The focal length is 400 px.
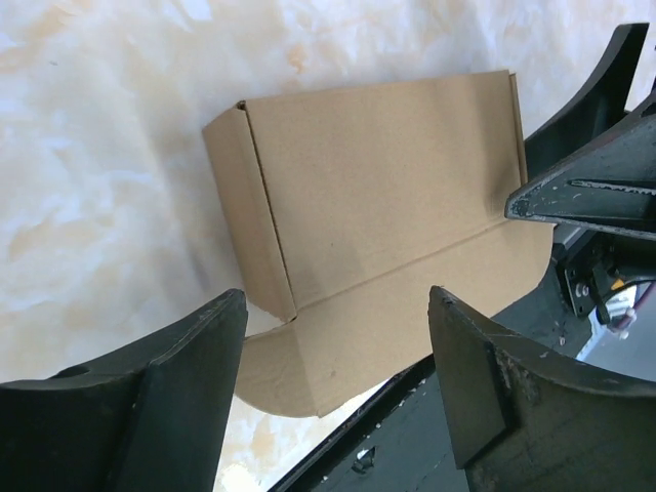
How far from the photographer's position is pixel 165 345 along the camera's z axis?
9.1cm

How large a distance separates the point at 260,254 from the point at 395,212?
69 mm

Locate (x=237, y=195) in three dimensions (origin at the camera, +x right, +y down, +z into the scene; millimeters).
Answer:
(-42, -23, 177)

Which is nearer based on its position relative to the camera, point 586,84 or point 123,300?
point 123,300

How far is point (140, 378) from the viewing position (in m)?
0.071

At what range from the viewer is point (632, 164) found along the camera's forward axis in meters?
0.199

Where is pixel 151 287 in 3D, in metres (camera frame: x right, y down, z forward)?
(-0.085, 0.019, 0.187)

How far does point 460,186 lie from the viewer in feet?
0.721

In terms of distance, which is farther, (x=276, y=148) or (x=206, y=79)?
(x=206, y=79)

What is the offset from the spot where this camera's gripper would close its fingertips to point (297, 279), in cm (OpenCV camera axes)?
(-1.6, -0.5, 2.1)

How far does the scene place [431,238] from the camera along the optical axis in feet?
0.687

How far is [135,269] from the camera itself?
183 mm

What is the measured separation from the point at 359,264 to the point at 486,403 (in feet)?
0.334

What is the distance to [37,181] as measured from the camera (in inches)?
6.35

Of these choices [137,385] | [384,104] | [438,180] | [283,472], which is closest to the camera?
[137,385]

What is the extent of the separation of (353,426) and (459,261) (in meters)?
0.129

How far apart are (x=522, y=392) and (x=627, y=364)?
1.691ft

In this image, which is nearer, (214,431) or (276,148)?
(214,431)

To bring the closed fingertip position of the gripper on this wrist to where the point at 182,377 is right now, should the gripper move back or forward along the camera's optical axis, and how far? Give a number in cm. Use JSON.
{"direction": "back", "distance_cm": 6.0}

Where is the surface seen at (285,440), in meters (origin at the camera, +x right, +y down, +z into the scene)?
(-0.028, 0.113, 0.232)

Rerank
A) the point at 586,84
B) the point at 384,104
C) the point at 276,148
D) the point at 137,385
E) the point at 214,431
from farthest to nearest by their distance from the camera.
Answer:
the point at 586,84 > the point at 384,104 > the point at 276,148 > the point at 214,431 > the point at 137,385

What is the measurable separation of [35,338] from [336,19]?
0.222 metres

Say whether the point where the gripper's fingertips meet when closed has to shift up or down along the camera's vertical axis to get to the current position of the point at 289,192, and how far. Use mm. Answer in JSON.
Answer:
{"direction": "up", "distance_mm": 42}

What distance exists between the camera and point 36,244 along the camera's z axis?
0.162 meters

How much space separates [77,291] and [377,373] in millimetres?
141

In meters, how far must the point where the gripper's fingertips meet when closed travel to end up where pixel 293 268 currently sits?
0.028

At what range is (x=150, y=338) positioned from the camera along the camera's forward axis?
0.313ft
